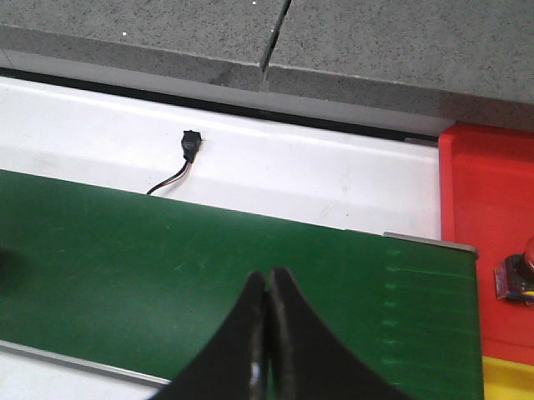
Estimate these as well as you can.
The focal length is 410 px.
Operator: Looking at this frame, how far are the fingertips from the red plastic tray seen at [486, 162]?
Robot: approx. 17.6 inches
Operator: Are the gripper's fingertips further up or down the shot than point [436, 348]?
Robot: up
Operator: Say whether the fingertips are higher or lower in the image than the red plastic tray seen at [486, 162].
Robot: lower
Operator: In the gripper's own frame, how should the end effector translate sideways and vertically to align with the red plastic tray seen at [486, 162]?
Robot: right 9.9 inches, then down 2.7 inches
